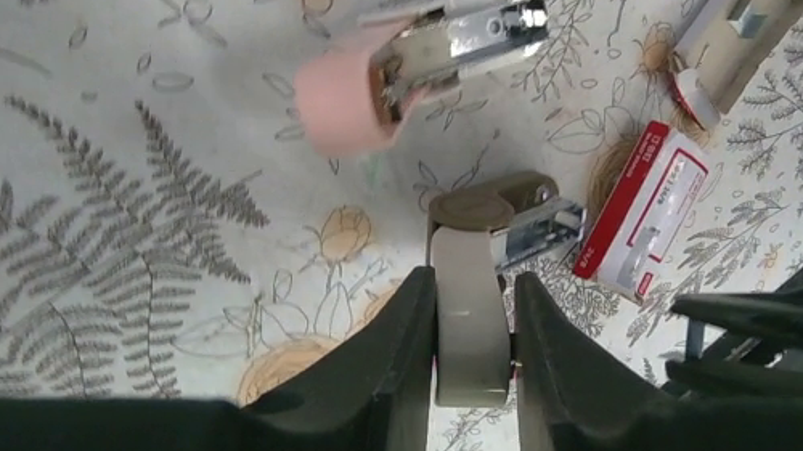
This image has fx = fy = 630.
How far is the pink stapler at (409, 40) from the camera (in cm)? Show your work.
Actual size ≈ 2.9 cm
Endpoints: (389, 9), (443, 93)
Apparent size = √((443 − 389)² + (93 − 9)²) = 100 px
Distance = focal length × actual size ÷ apparent size = 630 × 2.9 ÷ 100 = 18.3 cm
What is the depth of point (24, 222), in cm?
16.1
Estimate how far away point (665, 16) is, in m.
0.244
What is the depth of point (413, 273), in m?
0.136
